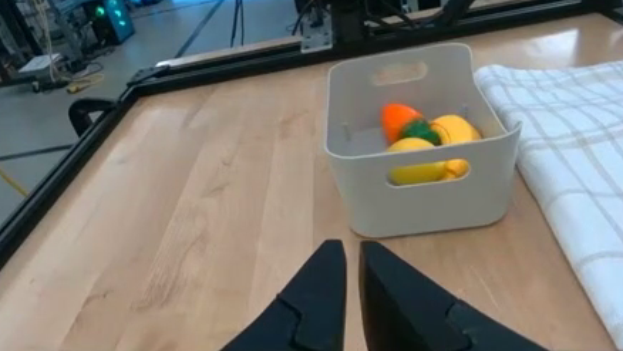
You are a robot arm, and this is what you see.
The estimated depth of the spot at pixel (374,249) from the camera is 10.0 centimetres.
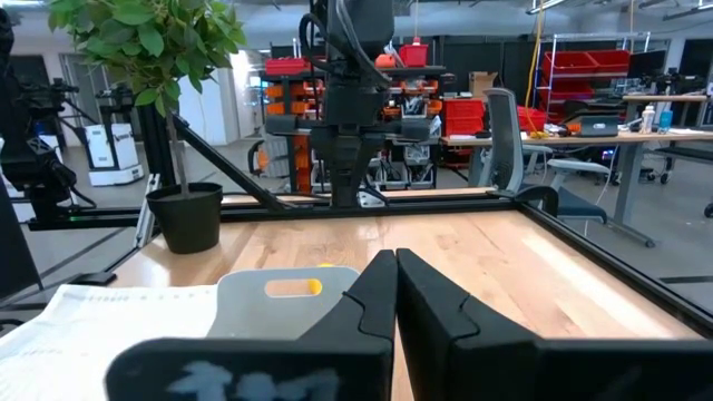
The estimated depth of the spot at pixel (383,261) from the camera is 9.3 centimetres.
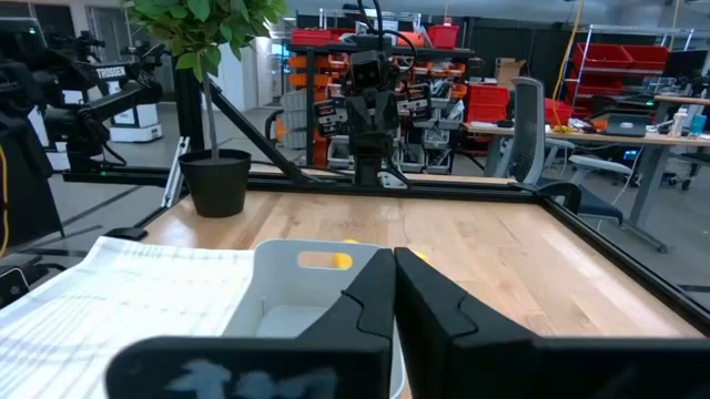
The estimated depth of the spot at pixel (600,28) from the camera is 359.4 centimetres.
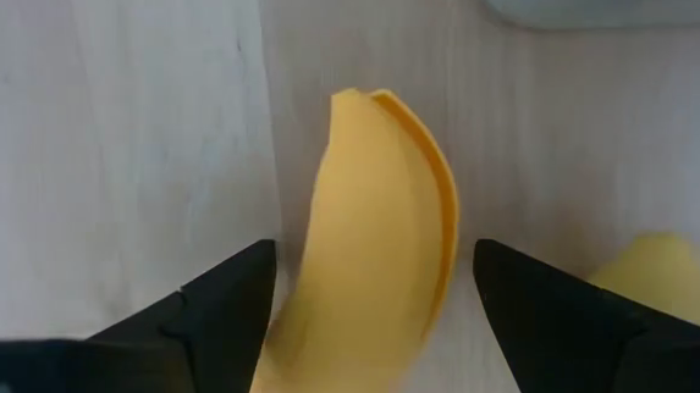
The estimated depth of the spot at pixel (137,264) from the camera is 10.9 centimetres.
